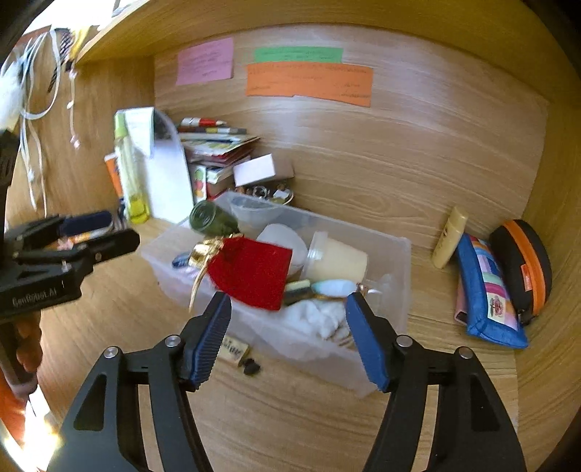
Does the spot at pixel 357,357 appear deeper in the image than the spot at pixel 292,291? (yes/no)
No.

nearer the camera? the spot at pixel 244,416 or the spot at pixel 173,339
The spot at pixel 173,339.

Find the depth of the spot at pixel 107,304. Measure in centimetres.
21.9 centimetres.

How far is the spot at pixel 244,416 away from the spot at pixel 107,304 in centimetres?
22.5 centimetres.

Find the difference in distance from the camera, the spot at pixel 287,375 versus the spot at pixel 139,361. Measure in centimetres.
12.1 centimetres.

